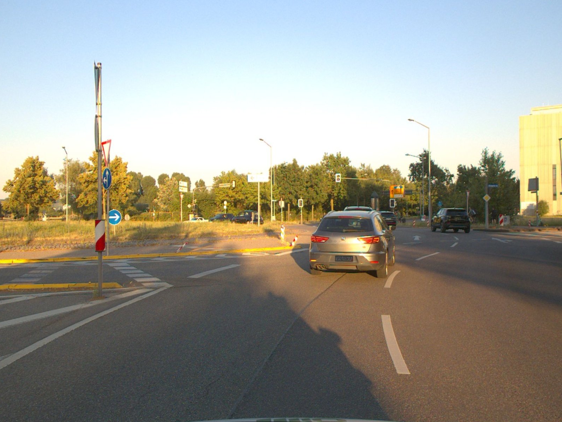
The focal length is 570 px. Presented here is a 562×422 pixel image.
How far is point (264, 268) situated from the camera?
13.9 metres

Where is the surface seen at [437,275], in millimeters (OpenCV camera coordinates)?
(3585, 1418, 13091)

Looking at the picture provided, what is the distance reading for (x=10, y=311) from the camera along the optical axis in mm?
8023

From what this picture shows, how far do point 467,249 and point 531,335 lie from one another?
1390cm

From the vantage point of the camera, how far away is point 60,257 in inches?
592

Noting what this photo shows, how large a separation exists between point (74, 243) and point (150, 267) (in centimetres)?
734

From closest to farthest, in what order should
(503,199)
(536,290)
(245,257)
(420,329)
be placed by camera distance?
(420,329) < (536,290) < (245,257) < (503,199)

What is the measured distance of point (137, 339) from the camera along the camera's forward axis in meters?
6.46

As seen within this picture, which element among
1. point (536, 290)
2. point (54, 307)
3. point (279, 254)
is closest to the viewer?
point (54, 307)

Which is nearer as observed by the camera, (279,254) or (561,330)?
(561,330)

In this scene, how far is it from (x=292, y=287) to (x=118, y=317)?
404 centimetres

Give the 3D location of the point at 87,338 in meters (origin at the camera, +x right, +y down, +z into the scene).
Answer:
(-2.20, 1.38, 6.43)

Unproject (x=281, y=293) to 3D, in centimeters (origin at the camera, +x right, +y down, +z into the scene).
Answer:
(1, 140, 1004)

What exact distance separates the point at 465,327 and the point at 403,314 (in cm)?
102

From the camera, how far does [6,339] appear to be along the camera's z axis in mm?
6313

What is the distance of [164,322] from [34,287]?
3.78 m

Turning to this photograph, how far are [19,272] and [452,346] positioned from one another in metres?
9.64

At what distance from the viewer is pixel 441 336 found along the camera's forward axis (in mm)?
7039

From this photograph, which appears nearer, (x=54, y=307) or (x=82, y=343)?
(x=82, y=343)

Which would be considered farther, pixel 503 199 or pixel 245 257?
pixel 503 199

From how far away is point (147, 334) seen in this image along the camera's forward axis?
22.2 ft

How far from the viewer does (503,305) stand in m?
9.20

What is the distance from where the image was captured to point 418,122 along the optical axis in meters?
57.0
